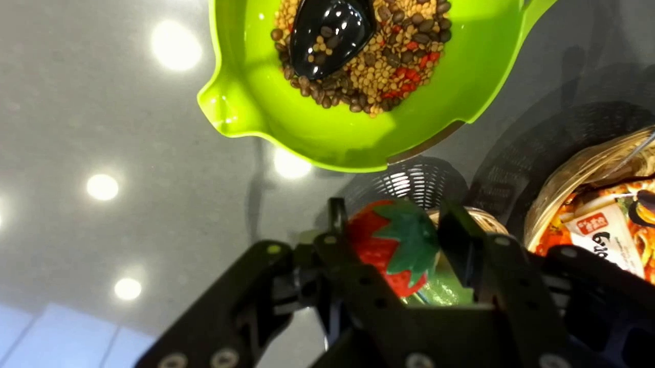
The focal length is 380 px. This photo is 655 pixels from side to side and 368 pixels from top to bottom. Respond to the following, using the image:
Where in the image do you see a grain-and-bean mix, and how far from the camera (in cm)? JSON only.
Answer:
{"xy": [368, 76], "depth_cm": 29.8}

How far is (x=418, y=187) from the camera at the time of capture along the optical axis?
0.37 meters

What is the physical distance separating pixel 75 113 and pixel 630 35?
0.48 metres

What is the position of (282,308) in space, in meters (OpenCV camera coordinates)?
(-0.014, 0.039, 0.116)

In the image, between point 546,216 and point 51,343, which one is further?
point 51,343

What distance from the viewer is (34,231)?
340 millimetres

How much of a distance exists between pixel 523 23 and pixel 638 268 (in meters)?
0.27

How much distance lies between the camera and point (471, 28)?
27.0 cm

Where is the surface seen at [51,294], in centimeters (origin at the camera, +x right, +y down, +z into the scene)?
(-27.3, 10.8, 37.1)

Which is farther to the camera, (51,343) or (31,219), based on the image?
(51,343)

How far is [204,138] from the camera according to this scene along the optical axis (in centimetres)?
32.1

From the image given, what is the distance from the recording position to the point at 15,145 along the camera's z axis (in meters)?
0.30

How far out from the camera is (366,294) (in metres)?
0.09

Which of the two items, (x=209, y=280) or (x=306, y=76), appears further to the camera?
(x=209, y=280)

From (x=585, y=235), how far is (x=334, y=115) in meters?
0.26

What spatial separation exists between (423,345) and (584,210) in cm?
35.8

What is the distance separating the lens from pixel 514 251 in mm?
119

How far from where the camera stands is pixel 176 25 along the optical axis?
282mm
